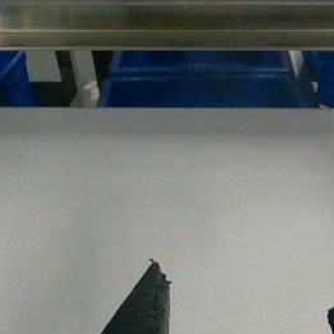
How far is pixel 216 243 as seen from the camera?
13.22 inches

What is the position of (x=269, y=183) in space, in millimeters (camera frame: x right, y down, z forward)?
(74, 12, 370)

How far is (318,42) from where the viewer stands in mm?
337

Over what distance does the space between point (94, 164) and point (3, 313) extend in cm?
13.0

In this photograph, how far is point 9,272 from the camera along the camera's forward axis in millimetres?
332

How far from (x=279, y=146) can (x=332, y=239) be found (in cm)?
9.4

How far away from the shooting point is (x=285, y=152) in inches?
15.50

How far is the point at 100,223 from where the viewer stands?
1.165 ft

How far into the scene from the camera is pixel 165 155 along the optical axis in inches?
15.72

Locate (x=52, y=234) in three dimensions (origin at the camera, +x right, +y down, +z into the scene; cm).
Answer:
(-7.5, 4.5, 35.1)

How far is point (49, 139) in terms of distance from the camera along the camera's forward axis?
422mm

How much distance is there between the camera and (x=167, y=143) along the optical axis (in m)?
0.409

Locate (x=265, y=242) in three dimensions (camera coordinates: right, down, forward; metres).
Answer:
(0.064, 0.049, 0.334)

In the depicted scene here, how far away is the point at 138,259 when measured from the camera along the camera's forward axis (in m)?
0.332

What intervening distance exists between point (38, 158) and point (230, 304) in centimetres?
19.2
